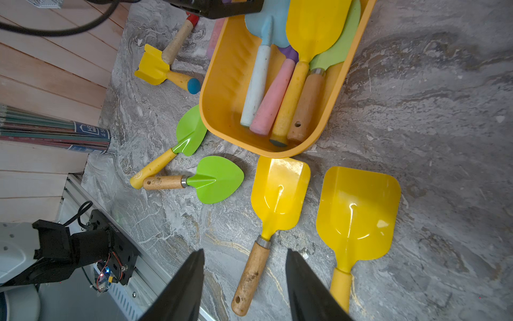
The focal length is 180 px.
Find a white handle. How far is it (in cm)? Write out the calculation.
Pixel: (257, 83)
Edges: (247, 126), (267, 45)
Size in pixels = sqrt((267 - 247)^2 + (126 - 45)^2) = 83 px
Actual size: about 10.7 cm
Depth = focal length * actual size / size in pixels = 180 * 10.7 / 83 = 23.2 cm
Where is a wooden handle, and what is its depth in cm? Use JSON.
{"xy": [309, 99], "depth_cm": 20.9}
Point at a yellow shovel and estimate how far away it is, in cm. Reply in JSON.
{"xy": [360, 195], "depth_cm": 19.0}
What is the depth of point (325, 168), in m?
0.221
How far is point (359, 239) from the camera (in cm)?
19.4
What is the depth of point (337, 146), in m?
0.217
